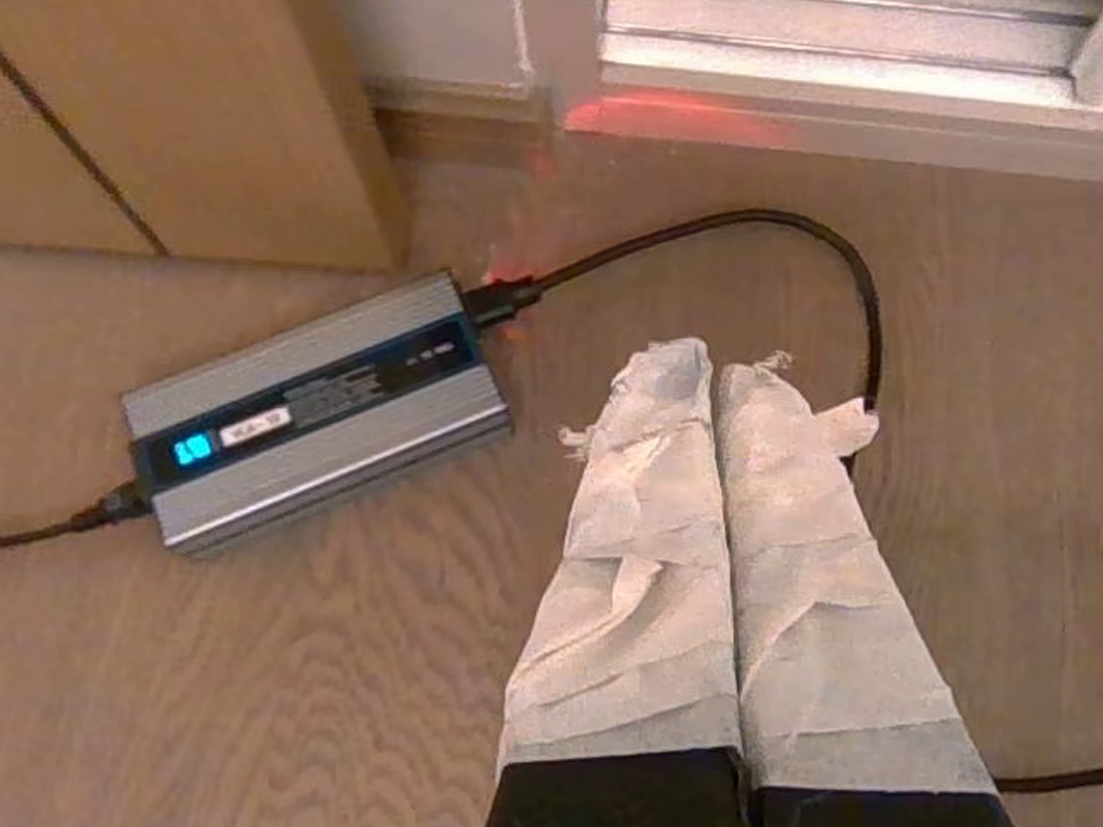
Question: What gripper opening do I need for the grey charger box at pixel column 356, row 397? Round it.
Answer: 0.11 m

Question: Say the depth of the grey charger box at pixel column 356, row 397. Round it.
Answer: 0.71 m

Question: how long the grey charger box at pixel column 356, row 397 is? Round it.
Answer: 0.22 m

